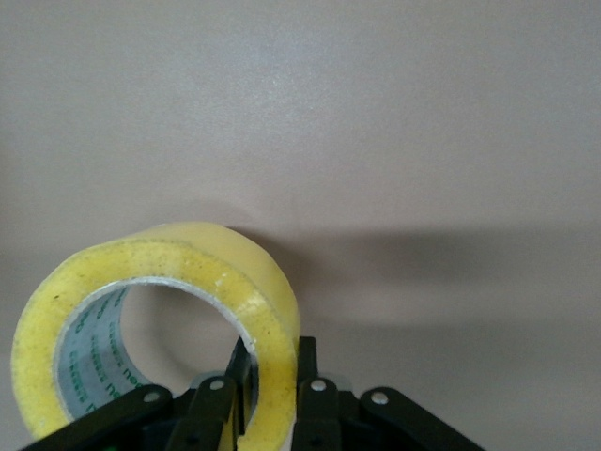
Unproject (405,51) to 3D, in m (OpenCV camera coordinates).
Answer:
(0.054, -0.093, 0.192)

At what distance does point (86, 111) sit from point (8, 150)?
0.193 ft

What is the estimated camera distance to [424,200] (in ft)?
0.66

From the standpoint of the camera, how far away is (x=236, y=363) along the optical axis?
5.28 inches

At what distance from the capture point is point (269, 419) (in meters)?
0.14

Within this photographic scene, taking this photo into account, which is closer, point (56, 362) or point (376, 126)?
point (56, 362)

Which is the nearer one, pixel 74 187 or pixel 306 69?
pixel 306 69

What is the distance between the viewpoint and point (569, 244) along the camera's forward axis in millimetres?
196

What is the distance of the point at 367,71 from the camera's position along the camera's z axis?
0.642 feet

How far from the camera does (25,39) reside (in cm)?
21.3

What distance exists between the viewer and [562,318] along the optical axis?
0.662 ft

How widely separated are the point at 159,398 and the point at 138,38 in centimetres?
19.4

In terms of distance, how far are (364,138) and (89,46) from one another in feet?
0.55

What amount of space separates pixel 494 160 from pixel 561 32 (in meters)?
0.07

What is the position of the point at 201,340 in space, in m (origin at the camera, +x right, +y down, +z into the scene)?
(-0.063, 0.071, 0.225)

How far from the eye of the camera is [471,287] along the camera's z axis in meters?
0.20

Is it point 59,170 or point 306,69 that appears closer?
point 306,69

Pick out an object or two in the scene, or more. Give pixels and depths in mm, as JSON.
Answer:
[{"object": "tape", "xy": [217, 258], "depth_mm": 130}]
